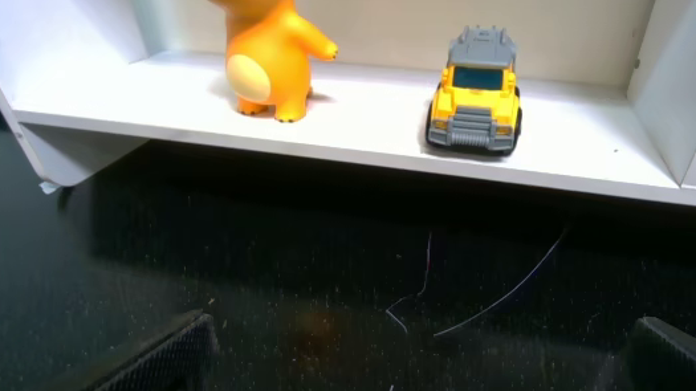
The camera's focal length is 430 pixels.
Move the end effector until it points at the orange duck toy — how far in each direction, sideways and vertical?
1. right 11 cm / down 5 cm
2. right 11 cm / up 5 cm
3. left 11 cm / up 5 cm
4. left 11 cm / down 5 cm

3.

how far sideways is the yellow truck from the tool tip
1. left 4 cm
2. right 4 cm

2.

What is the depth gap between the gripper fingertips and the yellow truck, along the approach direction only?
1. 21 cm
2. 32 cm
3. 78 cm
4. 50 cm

1.

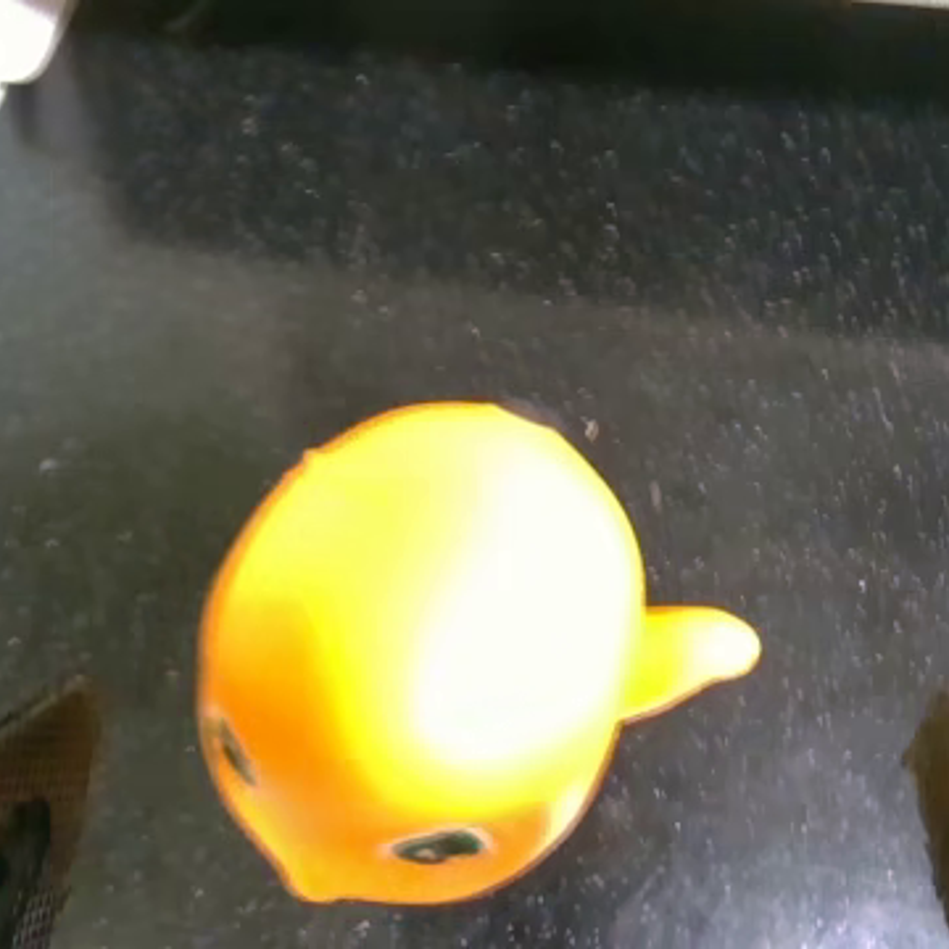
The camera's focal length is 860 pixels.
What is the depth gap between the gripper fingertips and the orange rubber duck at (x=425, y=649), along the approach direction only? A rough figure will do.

1 cm

